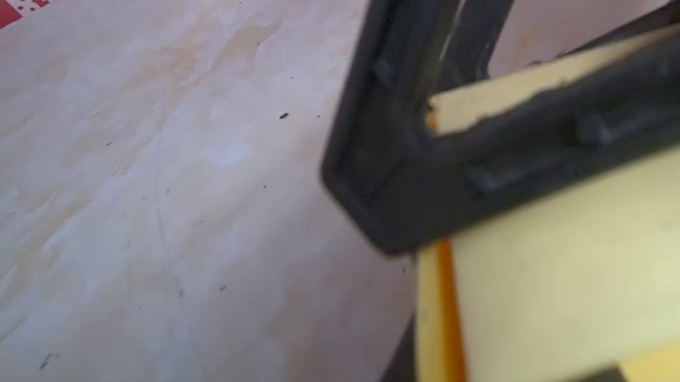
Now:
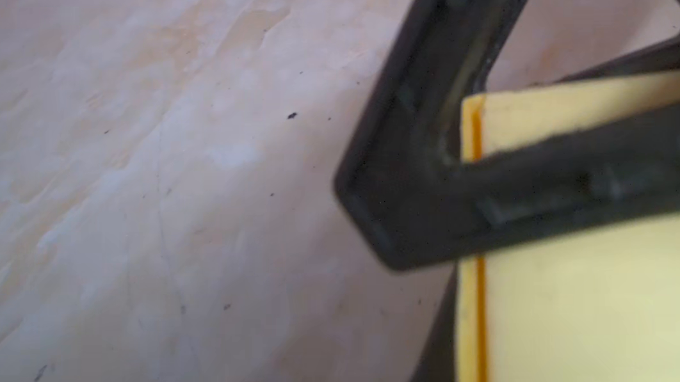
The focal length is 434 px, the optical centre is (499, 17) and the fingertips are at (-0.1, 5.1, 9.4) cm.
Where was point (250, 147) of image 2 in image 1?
[244, 146]
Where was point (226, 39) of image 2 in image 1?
[222, 53]
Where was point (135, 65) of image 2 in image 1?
[135, 83]
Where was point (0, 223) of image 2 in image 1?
[6, 232]
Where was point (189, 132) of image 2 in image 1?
[187, 138]
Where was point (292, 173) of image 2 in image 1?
[283, 165]
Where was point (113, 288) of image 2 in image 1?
[115, 281]
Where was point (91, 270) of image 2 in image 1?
[94, 267]
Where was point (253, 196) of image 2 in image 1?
[246, 188]
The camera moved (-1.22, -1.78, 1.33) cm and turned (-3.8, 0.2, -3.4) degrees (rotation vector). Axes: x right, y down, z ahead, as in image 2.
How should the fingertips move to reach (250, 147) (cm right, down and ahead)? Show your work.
Same point in image 1: (244, 146)
Lens distortion: small
Corrected for the turn = (244, 146) rotated by (3.8, -0.2, 3.4) degrees = (240, 100)
Disparity in y = 100 - 147 = -47 px
Pixels from centre = 100 - 17 = 83 px
Depth = (focal length * move down - pixels from centre * move ahead) / disparity = (434 * (-1.78) - 83 * 1.33) / (-47) = (-772.52 - 110.39) / (-47) = -882.91 / (-47) = 18.8 cm
Right of the camera ~ -10.9 cm
Down from the camera ~ 5.3 cm
From the fingertips = (right, down, depth) - fingertips = (-10.9, 5.3, 18.8) - (-0.1, 5.1, 9.4) = (-10.8, 0.2, 9.4) cm
Between the fingers? no
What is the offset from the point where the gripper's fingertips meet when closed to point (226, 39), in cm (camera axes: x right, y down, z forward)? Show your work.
Same point in image 1: (222, 53)
Lens distortion: small
Corrected for the turn = (222, 53) rotated by (3.8, -0.2, 3.4) degrees = (220, 8)
Disparity in y = 8 - 39 = -31 px
Pixels from centre = 8 - 17 = -9 px
Depth = (focal length * move down - pixels from centre * move ahead) / disparity = (434 * (-1.78) - (-9) * 1.33) / (-31) = (-772.52 - (-11.97)) / (-31) = -760.55 / (-31) = 24.5 cm
Right of the camera = (x - centre x) * depth / focal length = (226 - 499) * 24.5 / 434 = -15.4 cm
Down from the camera = (y - centre y) * depth / focal length = (39 - 17) * 24.5 / 434 = 1.2 cm
From the fingertips = (right, down, depth) - fingertips = (-15.4, 1.2, 24.5) - (-0.1, 5.1, 9.4) = (-15.3, -3.9, 15.1) cm
Between the fingers? no
